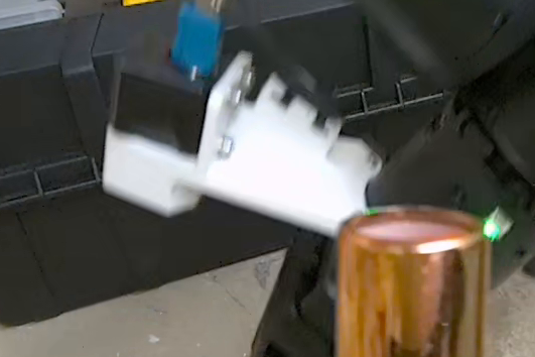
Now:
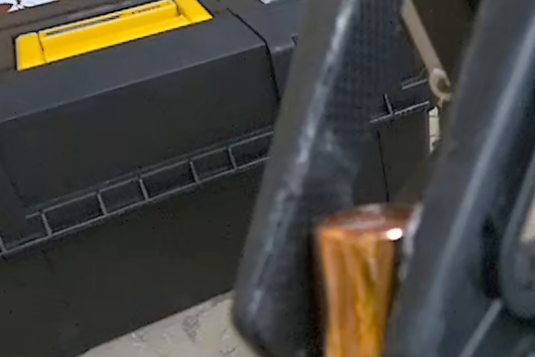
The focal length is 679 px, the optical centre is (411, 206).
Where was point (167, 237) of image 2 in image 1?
hidden
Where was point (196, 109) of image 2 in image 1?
[289, 60]
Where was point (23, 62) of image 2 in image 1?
out of view
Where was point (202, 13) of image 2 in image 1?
out of view
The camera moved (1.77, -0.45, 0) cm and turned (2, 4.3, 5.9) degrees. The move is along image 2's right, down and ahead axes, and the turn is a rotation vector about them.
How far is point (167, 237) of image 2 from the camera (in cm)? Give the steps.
Same point in image 1: hidden, so can't triangulate
Depth by eye ≈ 45.6 cm
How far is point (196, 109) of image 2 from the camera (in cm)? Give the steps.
Same point in image 1: (289, 60)
Lens distortion: small, but non-square pixels can throw off triangulation
Depth by eye ≈ 43.2 cm
